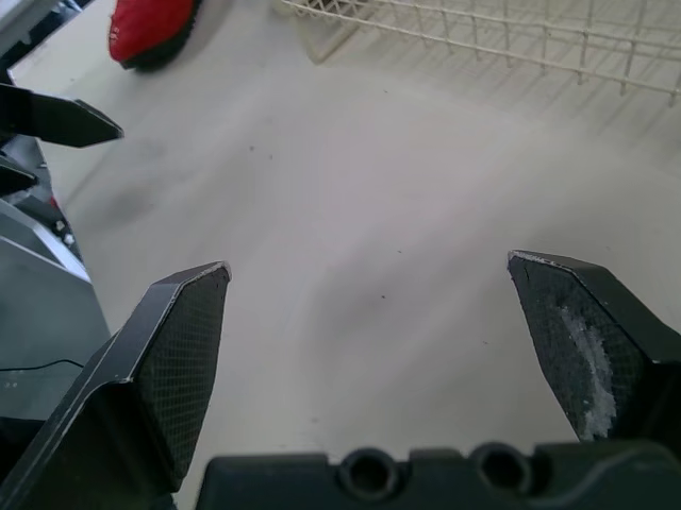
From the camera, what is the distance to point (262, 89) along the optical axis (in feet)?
0.81

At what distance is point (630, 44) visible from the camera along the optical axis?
6.20 inches

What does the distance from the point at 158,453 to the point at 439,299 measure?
9.8 centimetres

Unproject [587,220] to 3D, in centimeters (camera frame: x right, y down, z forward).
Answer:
(7.8, -1.1, 13.1)

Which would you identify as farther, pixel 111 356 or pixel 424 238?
pixel 424 238

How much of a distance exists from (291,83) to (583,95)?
152 mm

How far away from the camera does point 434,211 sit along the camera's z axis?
0.16m

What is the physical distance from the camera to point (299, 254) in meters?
0.17

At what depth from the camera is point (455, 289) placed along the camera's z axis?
138 millimetres

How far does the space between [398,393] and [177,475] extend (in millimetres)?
77

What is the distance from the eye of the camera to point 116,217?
25.2 cm

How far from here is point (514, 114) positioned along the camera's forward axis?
164mm

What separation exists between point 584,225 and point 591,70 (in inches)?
2.78

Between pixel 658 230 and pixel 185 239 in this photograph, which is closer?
pixel 658 230

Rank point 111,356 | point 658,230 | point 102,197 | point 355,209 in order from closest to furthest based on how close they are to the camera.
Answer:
point 111,356
point 658,230
point 355,209
point 102,197

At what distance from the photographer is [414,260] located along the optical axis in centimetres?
15.1

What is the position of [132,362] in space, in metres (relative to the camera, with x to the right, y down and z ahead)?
(-0.031, 0.016, 0.060)

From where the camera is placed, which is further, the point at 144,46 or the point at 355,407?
the point at 144,46

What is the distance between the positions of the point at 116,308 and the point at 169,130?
0.13 meters

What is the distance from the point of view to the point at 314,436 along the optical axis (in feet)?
0.44

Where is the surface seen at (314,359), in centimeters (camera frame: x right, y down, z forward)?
(-1.0, 3.7, 14.9)

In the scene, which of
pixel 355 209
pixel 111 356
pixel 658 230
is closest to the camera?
pixel 111 356

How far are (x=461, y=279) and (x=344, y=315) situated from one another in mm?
44
